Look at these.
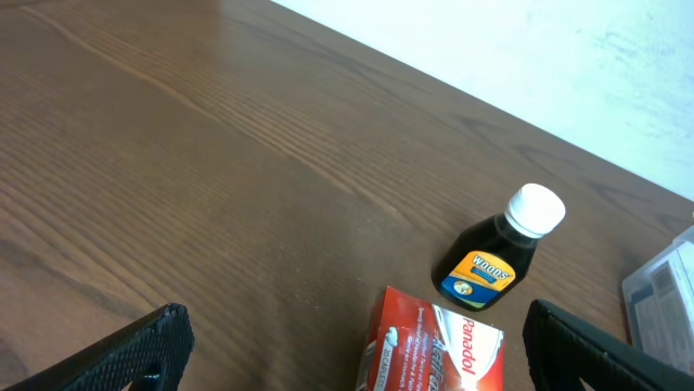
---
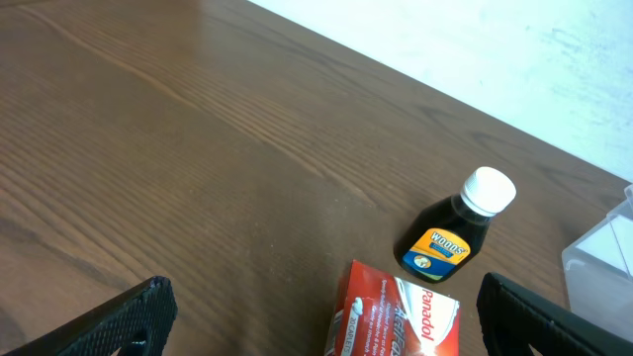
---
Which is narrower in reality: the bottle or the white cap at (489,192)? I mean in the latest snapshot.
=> the white cap
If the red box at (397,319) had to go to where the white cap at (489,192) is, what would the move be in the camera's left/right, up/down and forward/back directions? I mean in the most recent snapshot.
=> 2.4 inches right, 3.4 inches up, 0.0 inches back
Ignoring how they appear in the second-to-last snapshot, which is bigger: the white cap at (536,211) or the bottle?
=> the bottle
